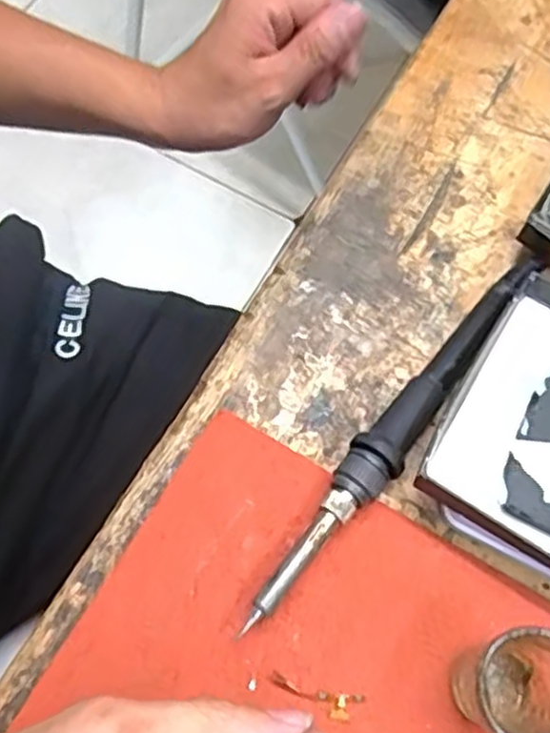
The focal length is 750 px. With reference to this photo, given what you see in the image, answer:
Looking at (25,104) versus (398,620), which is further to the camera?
(25,104)

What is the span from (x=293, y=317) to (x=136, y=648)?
144 mm

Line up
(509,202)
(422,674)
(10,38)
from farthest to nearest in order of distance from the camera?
1. (10,38)
2. (509,202)
3. (422,674)

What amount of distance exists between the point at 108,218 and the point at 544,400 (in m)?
0.92

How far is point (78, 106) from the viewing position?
0.43 m

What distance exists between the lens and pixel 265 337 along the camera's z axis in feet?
1.05

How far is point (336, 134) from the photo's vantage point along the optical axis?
1155mm

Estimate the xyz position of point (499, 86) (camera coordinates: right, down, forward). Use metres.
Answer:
(0.112, -0.139, 0.372)

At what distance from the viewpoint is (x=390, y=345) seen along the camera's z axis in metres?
0.32

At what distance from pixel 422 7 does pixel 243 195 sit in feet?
1.46

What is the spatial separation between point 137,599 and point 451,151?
245 mm

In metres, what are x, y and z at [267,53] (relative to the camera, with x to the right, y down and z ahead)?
(-0.004, -0.163, 0.397)

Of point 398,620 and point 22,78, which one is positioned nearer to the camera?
point 398,620

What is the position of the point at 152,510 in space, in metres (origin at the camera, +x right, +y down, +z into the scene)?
(-0.047, 0.055, 0.290)

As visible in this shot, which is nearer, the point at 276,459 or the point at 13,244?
the point at 276,459

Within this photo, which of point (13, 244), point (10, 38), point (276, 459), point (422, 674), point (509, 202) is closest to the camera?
point (422, 674)

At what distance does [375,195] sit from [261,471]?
14.1 cm

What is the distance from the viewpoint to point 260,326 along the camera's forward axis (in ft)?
1.05

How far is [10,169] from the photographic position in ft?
3.55

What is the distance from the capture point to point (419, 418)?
11.34 inches

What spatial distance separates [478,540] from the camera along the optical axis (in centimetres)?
29.0

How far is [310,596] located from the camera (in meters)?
0.28

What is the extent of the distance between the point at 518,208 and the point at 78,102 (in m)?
0.24
